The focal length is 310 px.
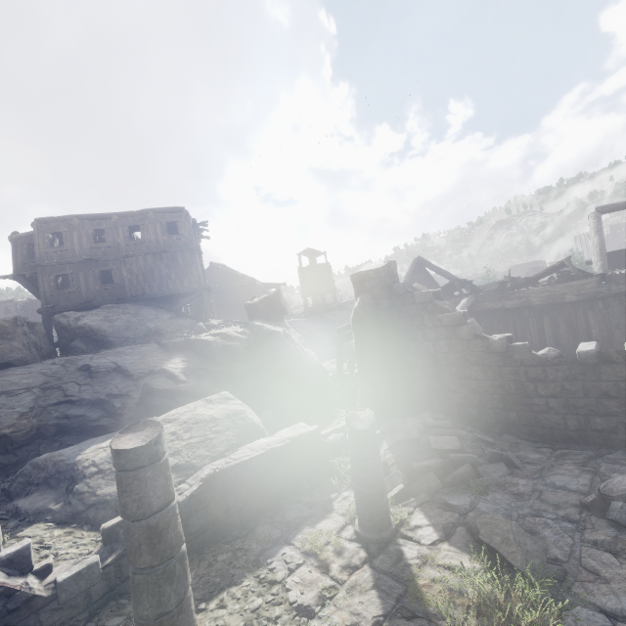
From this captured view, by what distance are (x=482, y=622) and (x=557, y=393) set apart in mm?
6028

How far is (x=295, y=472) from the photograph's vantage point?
25.4 ft

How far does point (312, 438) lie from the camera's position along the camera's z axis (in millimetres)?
8203

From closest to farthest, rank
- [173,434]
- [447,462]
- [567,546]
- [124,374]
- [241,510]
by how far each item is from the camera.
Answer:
1. [567,546]
2. [241,510]
3. [447,462]
4. [173,434]
5. [124,374]

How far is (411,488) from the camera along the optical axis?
692 cm

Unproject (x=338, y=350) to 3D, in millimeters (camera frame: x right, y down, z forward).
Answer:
(1492, 2168, 18016)

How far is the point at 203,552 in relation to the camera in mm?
5957

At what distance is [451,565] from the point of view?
15.4 feet

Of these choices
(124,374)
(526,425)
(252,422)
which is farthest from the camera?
(124,374)

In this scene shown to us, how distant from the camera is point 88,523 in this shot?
23.0ft

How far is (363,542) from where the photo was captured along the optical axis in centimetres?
570

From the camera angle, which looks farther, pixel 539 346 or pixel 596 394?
pixel 539 346

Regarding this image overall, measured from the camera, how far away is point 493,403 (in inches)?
354

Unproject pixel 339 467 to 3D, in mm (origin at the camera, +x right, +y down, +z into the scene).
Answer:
(719, 4118, 8367)

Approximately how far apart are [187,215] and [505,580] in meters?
23.4

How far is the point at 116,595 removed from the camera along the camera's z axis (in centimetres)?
514

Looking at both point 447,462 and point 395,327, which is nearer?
point 447,462

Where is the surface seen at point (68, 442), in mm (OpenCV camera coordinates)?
(-8540, 4535, 10953)

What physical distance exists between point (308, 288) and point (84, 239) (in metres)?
27.3

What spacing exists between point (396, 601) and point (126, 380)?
12115 mm

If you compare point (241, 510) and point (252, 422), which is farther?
point (252, 422)

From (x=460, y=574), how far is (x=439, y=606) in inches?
38.9

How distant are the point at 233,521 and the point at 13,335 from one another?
13.5 metres
